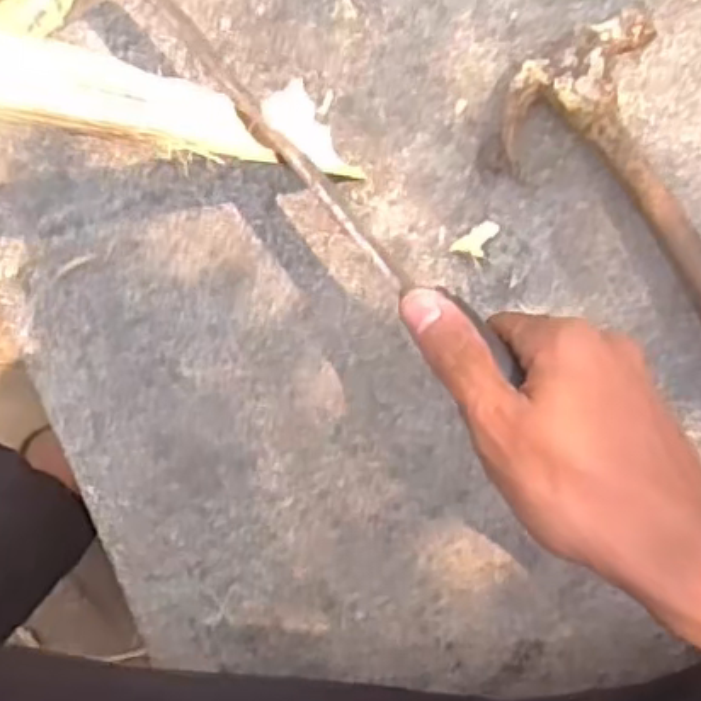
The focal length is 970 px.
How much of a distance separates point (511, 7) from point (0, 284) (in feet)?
1.087

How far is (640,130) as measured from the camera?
1.634 feet

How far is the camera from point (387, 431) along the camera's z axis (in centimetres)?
52.1

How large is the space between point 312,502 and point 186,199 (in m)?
0.184

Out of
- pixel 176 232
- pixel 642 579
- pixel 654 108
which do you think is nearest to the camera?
pixel 642 579

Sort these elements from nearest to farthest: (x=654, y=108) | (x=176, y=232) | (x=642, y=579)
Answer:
(x=642, y=579), (x=654, y=108), (x=176, y=232)

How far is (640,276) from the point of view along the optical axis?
494 mm

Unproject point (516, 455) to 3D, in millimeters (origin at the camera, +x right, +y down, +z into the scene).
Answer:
(59, 37, 344)

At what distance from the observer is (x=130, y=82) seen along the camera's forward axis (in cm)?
34.4

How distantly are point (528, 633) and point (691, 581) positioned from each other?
0.190 metres

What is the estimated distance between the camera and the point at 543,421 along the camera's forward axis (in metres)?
0.343

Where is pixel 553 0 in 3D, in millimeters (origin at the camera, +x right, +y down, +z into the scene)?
(108, -185, 513)

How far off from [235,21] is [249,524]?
0.283 metres

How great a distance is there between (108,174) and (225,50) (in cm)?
9.8

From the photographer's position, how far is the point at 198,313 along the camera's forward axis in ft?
1.808

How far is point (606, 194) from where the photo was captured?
1.639 feet

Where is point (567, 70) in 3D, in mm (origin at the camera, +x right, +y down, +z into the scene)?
(110, -141, 488)

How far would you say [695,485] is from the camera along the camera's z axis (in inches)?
13.55

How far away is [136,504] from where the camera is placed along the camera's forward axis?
552mm

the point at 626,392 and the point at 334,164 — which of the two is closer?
the point at 626,392

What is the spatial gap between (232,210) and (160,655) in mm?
251

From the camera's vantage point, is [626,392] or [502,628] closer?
[626,392]

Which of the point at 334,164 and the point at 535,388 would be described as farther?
the point at 334,164
